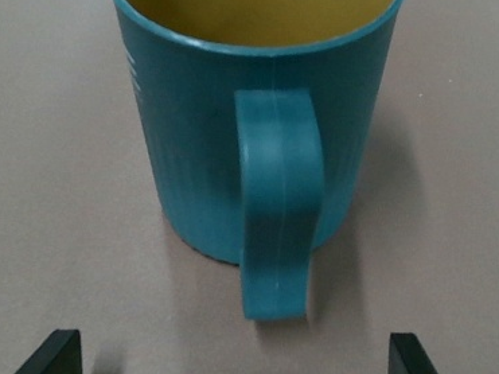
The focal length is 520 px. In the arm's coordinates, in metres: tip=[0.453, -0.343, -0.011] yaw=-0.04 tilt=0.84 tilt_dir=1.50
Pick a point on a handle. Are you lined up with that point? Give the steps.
Handle: at (280, 199)
Going straight down, the gripper lands at: (237, 341)
Gap right in the picture ≈ 0.011 m
Gap up in the picture ≈ 0.003 m
Picture right, in the arm's axes = (cos(yaw), sin(yaw)) = (cos(-0.04), sin(-0.04)) = (0.999, -0.040)
Picture up, in the arm's axes = (-sin(yaw), cos(yaw)) = (0.040, 0.999)
Move = gap right · picture right + gap up · picture up = 0.011 · (0.999, -0.040) + 0.003 · (0.040, 0.999) = (0.011, 0.003) m
New position = tip + move = (0.453, -0.343) + (0.011, 0.003) = (0.464, -0.340) m
Distance to move = √(0.011² + 0.003²) = 0.011 m
Lined up (within 0.02 m)? 0.011 < 0.02, so yes
